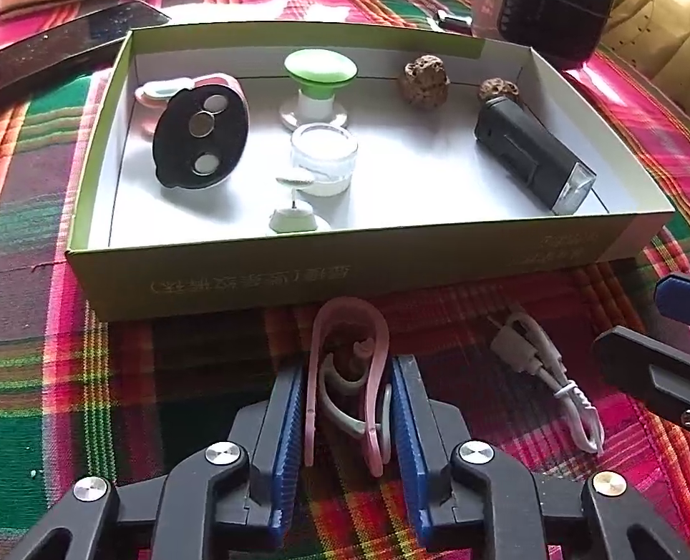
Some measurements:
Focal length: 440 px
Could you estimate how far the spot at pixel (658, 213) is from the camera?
15.8 cm
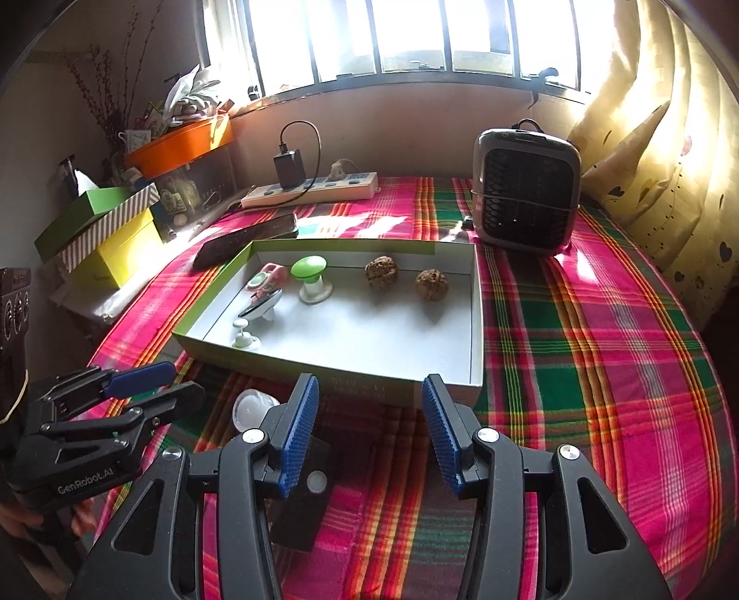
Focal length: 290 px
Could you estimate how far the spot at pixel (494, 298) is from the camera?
23.7 cm
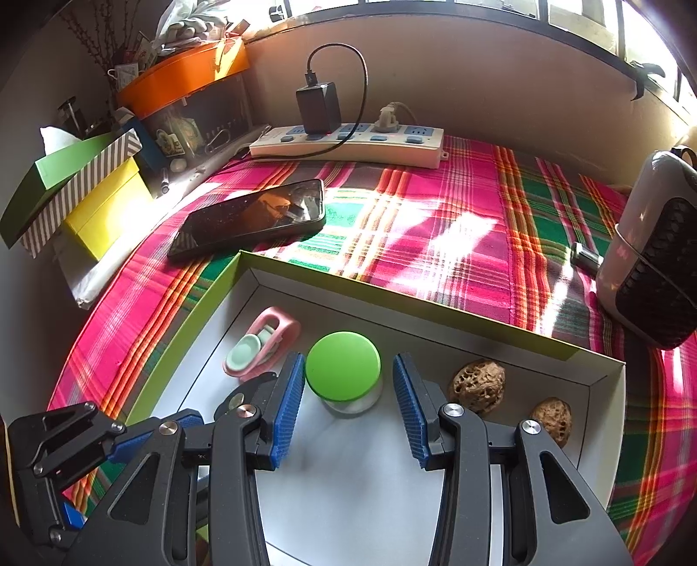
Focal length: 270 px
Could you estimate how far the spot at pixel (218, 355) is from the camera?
15.7 cm
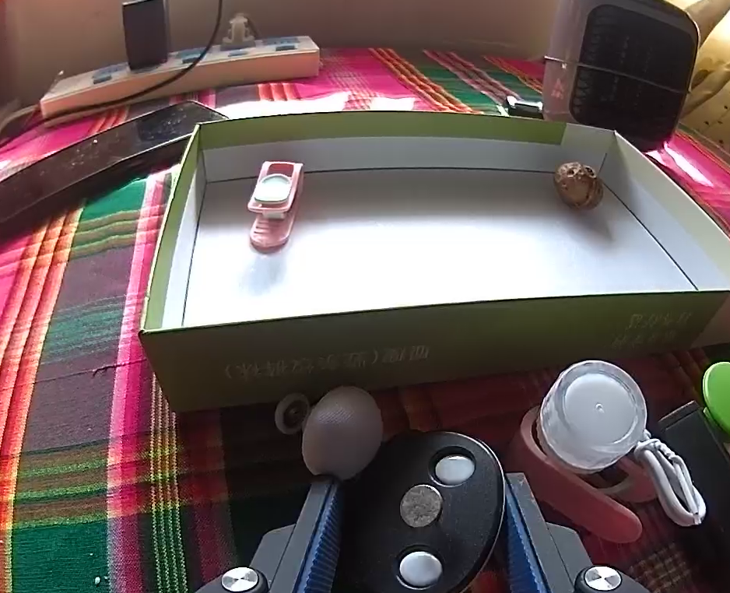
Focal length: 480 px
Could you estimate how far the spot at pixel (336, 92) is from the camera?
35.0 cm
